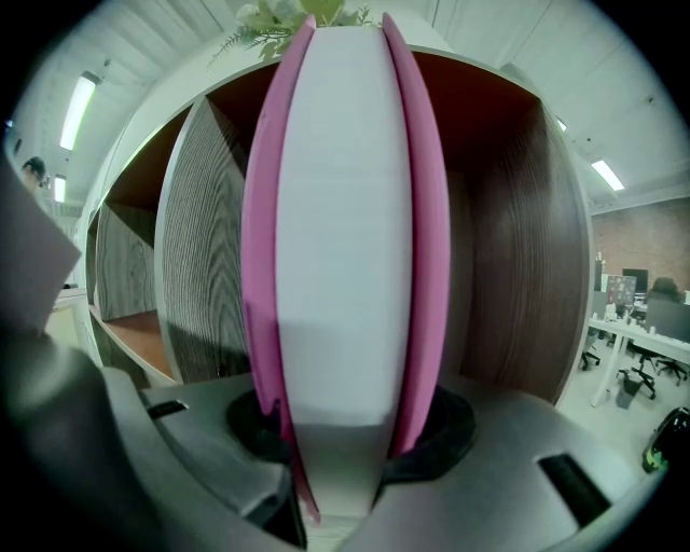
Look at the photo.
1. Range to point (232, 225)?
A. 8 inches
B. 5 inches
B.
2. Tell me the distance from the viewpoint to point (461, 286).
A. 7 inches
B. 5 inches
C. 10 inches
A.
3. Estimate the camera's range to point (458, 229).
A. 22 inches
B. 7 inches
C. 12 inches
B.
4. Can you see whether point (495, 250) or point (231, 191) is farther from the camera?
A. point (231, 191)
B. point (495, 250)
B.
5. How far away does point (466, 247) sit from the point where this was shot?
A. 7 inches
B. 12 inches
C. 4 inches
A.
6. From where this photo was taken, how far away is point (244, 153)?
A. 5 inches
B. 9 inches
A.
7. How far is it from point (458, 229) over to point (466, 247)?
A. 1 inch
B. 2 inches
A.
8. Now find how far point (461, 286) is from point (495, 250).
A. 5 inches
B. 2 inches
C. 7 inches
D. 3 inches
B.
